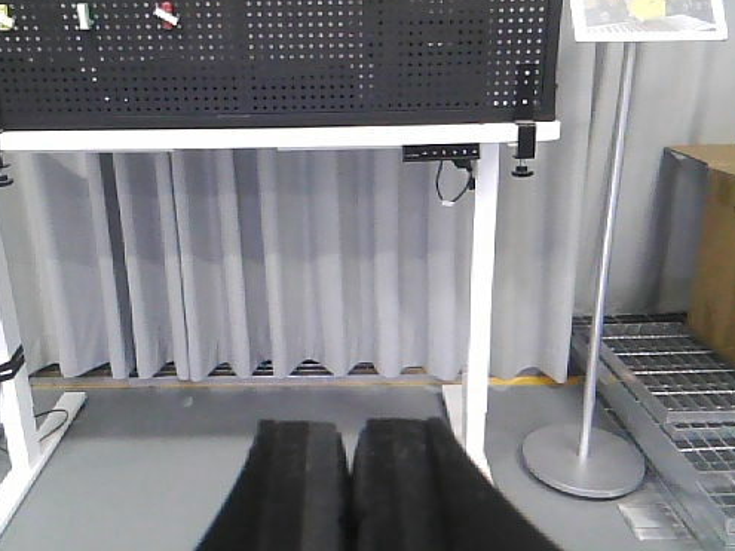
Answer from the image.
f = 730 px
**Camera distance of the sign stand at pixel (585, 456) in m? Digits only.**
1.76

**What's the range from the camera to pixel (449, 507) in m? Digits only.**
0.09

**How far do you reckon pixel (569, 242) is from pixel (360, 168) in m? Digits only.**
0.60

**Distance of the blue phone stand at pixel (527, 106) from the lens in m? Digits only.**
not in frame

